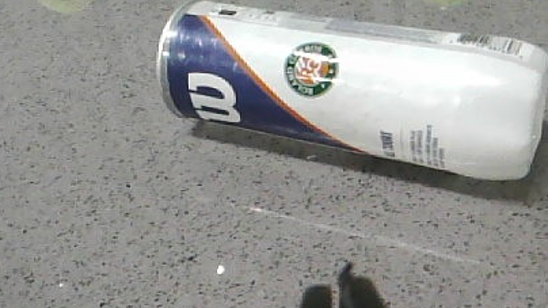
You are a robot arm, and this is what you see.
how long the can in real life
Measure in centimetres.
21.0 cm
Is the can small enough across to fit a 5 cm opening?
no
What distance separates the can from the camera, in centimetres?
32.5 cm
